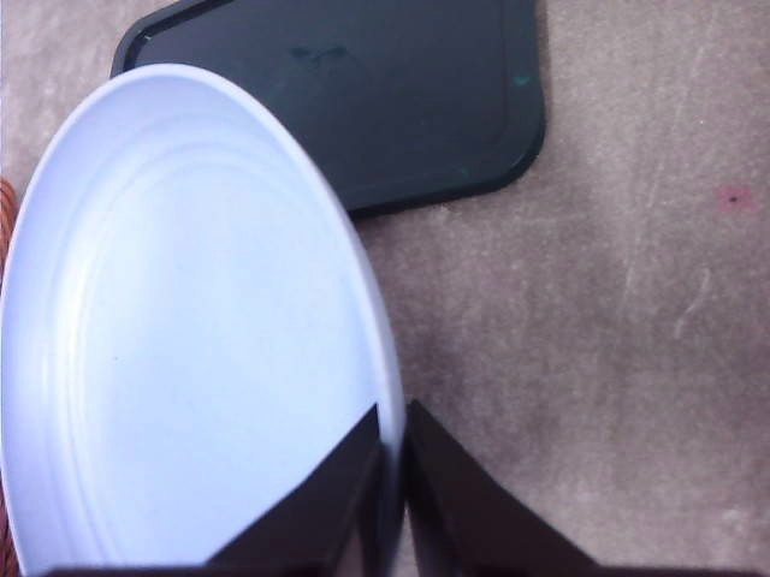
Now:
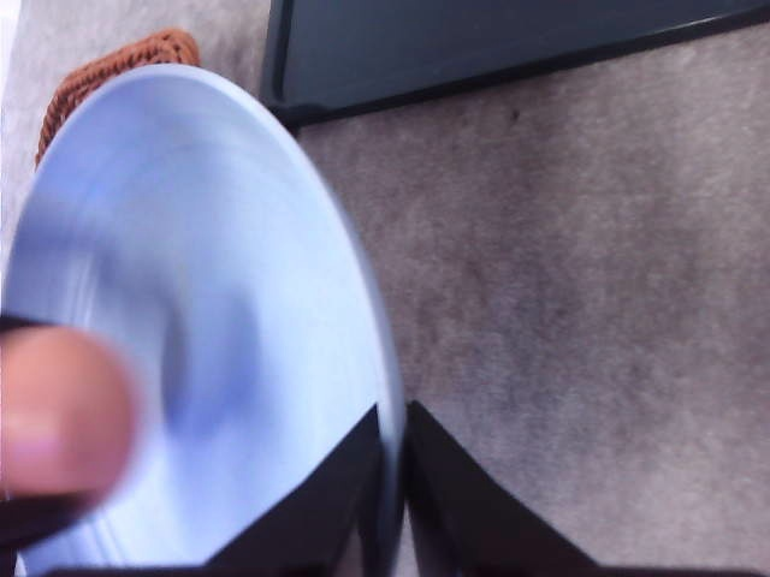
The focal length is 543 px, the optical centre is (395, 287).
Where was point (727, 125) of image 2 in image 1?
[475, 269]
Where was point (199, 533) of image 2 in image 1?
out of view
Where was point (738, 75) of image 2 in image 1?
[478, 230]
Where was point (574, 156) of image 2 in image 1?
hidden
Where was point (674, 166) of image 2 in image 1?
[441, 301]
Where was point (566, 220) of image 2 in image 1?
hidden
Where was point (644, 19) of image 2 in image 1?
[409, 186]
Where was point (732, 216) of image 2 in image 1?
[484, 342]
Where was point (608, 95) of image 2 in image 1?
[390, 243]
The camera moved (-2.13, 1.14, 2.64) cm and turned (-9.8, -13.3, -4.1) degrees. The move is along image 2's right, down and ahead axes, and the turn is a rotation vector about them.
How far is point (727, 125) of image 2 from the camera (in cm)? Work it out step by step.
In image 1: (475, 269)
Lens distortion: small
With the camera's turn undone = (475, 269) rotated by (9.8, 13.3, 4.1) degrees = (619, 181)
Disparity in x = 619 - 727 = -108 px
Pixels from centre = 619 - 395 = 224 px
Depth = (focal length · move right - pixels from centre · move ahead) / disparity = (543 · (-2.13) - 224 · 2.64) / (-108) = (-1156.59 - 591.36) / (-108) = -1747.95 / (-108) = 16.2 cm
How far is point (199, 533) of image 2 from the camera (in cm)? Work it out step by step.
In image 1: out of view, so can't triangulate
Estimated depth ≈ 17.0 cm
